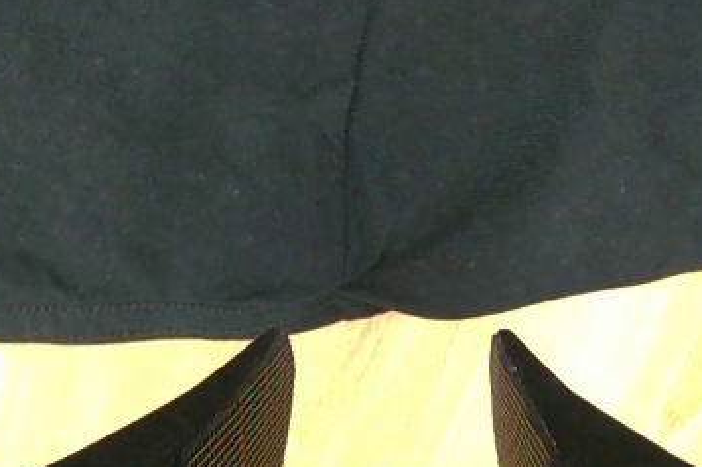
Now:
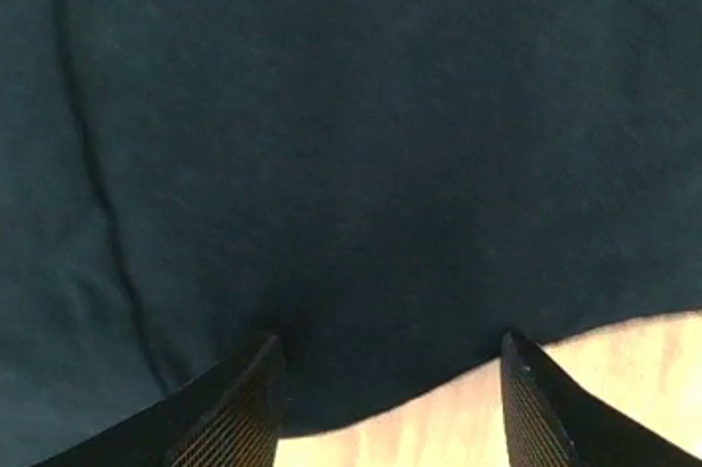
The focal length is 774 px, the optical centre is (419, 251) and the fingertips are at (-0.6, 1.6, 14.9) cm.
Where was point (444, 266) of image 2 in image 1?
[587, 193]
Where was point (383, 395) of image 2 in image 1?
[503, 299]
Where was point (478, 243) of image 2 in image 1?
[615, 180]
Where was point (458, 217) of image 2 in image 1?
[609, 154]
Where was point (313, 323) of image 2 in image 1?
[473, 217]
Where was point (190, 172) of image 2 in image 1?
[428, 68]
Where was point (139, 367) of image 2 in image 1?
[335, 213]
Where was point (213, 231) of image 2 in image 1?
[428, 118]
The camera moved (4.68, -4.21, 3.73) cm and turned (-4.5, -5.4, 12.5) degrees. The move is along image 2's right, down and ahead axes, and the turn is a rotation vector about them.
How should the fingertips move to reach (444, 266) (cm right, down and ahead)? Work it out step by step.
Match in image 1: (587, 193)
Lens distortion: small
With the camera's turn undone = (587, 193) rotated by (4.5, 5.4, -12.5) degrees = (643, 85)
Shift in x = 643 - 444 = 199 px
Pixels from centre = 643 - 419 = 224 px
Depth = (focal length × move right - pixels from centre × move ahead) / shift = (774 × 4.68 - 224 × 3.73) / 199 = (3622.32 - 835.52) / 199 = 2786.8 / 199 = 14.0 cm
Right of the camera = (x - centre x) × depth / focal length = (444 - 419) × 14.0 / 774 = 0.5 cm
Down from the camera = (y - centre y) × depth / focal length = (266 - 251) × 14.0 / 774 = 0.3 cm
Offset = (right, down, depth) - fingertips = (0.5, 0.3, 14.0) - (-0.6, 1.6, 14.9) = (1.1, -1.3, -0.9) cm
Would the fingertips close on that exact spot? maybe
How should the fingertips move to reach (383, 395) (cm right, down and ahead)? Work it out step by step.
Match in image 1: (503, 299)
Lens distortion: small
With the camera's turn undone = (503, 299) rotated by (4.5, 5.4, -12.5) degrees = (579, 211)
Shift in x = 579 - 383 = 196 px
Pixels from centre = 579 - 419 = 160 px
Depth = (focal length × move right - pixels from centre × move ahead) / shift = (774 × 4.68 - 160 × 3.73) / 196 = (3622.32 - 596.8) / 196 = 3025.52 / 196 = 15.4 cm
Right of the camera = (x - centre x) × depth / focal length = (383 - 419) × 15.4 / 774 = -0.7 cm
Down from the camera = (y - centre y) × depth / focal length = (395 - 251) × 15.4 / 774 = 2.9 cm
Offset = (right, down, depth) - fingertips = (-0.7, 2.9, 15.4) - (-0.6, 1.6, 14.9) = (-0.1, 1.3, 0.5) cm
Would the fingertips close on that exact spot? maybe
